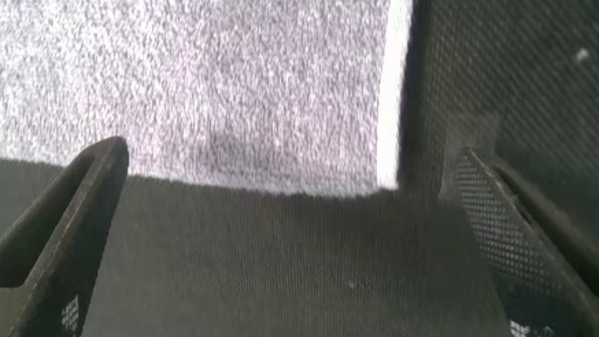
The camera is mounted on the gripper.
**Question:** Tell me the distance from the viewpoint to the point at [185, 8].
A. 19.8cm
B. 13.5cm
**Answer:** B.

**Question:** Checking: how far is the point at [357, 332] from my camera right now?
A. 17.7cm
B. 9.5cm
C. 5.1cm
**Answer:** A.

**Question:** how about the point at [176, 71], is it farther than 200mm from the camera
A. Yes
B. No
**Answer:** B.

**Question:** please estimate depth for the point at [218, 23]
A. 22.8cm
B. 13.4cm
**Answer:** B.

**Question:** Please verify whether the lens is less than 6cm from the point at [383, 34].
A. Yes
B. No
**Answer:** B.

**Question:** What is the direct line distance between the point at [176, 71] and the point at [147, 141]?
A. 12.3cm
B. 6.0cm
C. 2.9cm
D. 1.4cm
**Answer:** C.

